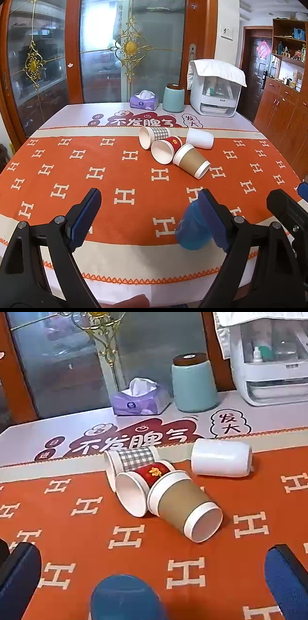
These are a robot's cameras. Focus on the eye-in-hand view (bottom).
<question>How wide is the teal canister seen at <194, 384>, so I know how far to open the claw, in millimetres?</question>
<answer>around 108 mm</answer>
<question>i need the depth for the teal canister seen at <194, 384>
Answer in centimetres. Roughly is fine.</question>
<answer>around 73 cm</answer>
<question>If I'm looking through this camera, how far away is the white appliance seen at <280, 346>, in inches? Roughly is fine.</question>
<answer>around 26 in</answer>
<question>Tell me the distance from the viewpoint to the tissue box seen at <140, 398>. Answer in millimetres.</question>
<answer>around 797 mm</answer>
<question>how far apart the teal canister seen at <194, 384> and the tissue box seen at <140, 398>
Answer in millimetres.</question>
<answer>around 155 mm</answer>
